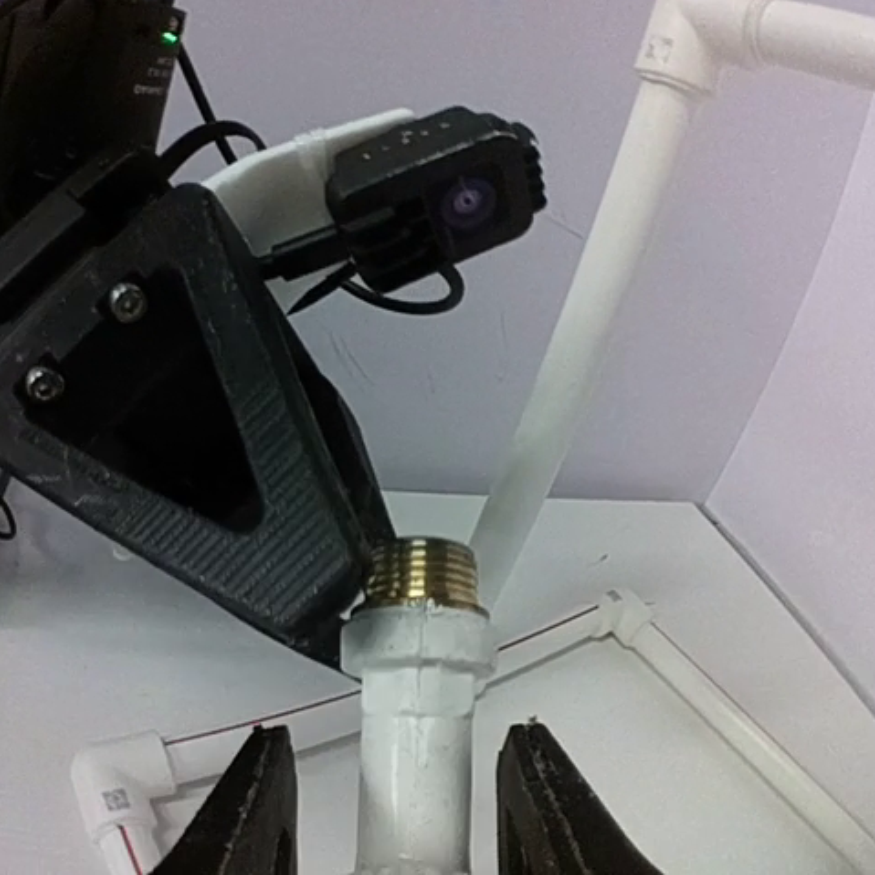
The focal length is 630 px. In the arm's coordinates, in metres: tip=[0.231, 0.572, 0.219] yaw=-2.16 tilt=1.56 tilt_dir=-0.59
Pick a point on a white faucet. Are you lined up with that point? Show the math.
White faucet: pixel (417, 715)
Where the gripper would land if lowered straight down: (406, 752)
Gap right in the image ≈ -0.003 m
Gap up in the image ≈ -0.003 m
Image right, in the arm's axes = (cos(yaw), sin(yaw)) = (cos(-2.16), sin(-2.16)) = (-0.556, -0.831)
Image up, in the arm's axes = (-sin(yaw), cos(yaw)) = (0.831, -0.556)
Move = gap right × image right + gap up × image up = -0.003 × (-0.556, -0.831) + (-0.003) × (0.831, -0.556) = (-0.001, 0.004) m
Target = tip + move = (0.231, 0.572) + (-0.001, 0.004) = (0.230, 0.576) m
Length of the move = √((-0.001)² + 0.004²) = 0.004 m
Lined up (within 0.02 m)? 0.004 < 0.02, so yes
